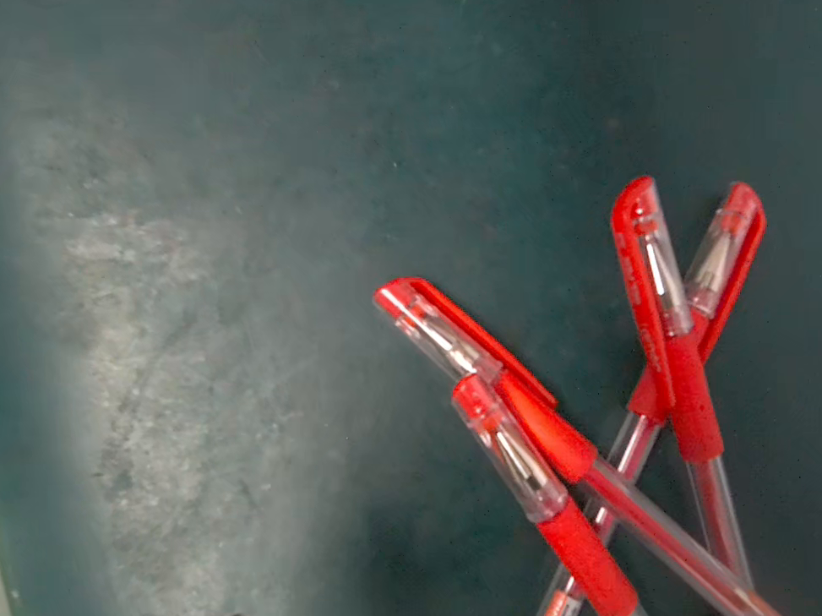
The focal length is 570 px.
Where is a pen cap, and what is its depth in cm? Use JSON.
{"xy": [534, 484], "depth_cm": 14.9}
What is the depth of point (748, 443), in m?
0.161
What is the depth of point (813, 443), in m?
0.164
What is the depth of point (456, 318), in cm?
15.2
